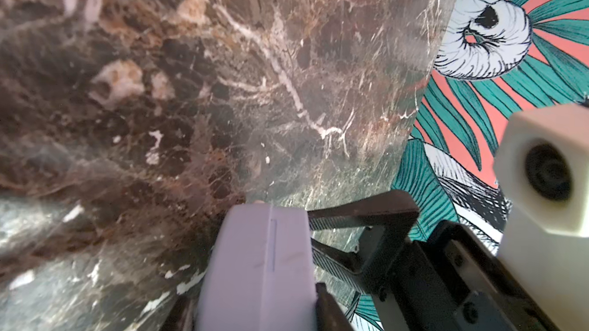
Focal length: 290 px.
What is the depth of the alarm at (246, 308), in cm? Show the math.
Real size ~ 3.7 cm
Endpoints: (196, 308), (314, 308)
Size in pixels = 314 - 196 = 118 px
Depth = focal length * real size / size in pixels = 290 * 3.7 / 118 = 9.1 cm
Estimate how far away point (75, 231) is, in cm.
9.2
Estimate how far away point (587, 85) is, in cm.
51.2
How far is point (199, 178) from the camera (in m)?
0.130
